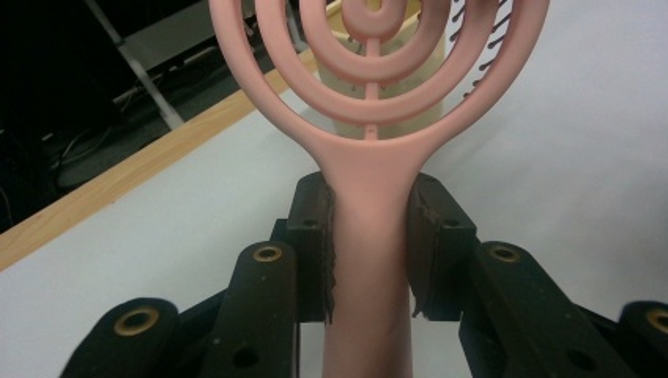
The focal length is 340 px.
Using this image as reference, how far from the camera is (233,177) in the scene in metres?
0.331

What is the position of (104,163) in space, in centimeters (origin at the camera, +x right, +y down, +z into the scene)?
(-103.1, -12.0, 152.8)

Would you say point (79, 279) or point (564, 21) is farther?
point (564, 21)

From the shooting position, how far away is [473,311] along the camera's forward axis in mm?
71

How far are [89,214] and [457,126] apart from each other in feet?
1.362

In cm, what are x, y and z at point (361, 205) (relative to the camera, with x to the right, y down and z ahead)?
(0.7, 0.4, 9.3)

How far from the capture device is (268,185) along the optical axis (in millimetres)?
313

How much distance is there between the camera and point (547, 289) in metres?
0.061

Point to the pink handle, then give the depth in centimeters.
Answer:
(371,260), 9.3 centimeters

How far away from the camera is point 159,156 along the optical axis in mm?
414

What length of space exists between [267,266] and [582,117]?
320mm

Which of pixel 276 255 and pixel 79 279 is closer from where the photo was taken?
pixel 276 255

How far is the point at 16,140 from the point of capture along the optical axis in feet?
4.621

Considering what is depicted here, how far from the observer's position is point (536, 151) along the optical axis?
0.894 feet

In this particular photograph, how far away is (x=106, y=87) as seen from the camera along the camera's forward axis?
141.7cm

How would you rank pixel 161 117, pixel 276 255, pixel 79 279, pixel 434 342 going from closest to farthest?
pixel 276 255 → pixel 434 342 → pixel 79 279 → pixel 161 117

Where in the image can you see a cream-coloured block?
(410, 87)

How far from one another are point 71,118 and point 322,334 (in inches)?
70.37

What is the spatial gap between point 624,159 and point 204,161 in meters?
0.367
